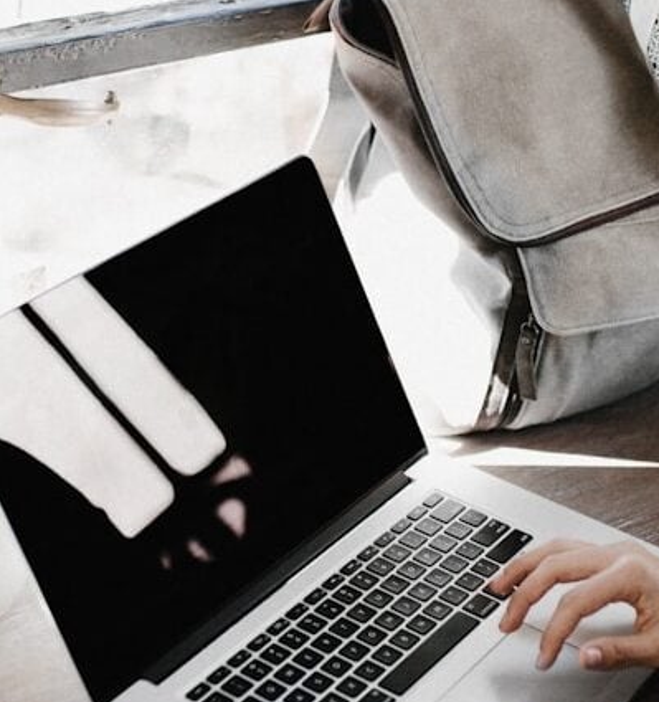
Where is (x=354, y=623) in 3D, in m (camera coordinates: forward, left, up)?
(0.87, -0.02, -0.17)

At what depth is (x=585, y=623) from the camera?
0.88 metres

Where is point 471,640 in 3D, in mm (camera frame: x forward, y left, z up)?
(868, -87, -176)

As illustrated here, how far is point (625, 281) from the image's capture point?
3.51 ft

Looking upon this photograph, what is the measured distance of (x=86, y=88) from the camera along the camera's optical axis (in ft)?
3.90

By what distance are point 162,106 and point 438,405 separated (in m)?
0.37

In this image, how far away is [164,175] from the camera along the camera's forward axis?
4.22 ft

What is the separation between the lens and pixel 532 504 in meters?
1.00

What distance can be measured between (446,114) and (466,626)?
1.21 ft

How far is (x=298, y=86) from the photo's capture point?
1321mm

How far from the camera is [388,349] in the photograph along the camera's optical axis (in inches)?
42.3

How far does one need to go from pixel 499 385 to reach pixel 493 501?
0.34ft

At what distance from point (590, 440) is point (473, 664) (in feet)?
1.01

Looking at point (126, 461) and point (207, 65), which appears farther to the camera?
point (207, 65)

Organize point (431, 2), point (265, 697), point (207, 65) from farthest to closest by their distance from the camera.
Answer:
point (207, 65), point (431, 2), point (265, 697)

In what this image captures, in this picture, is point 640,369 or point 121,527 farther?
point 640,369

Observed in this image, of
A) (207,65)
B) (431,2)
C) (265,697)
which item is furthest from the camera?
(207,65)

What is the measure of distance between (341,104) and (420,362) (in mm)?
318

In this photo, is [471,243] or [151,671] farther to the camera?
[471,243]

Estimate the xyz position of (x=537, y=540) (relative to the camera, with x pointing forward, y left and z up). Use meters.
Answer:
(0.96, -0.14, -0.13)

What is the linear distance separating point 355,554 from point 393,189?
327 millimetres

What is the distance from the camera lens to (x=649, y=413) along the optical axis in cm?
115

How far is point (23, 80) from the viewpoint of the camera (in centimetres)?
114
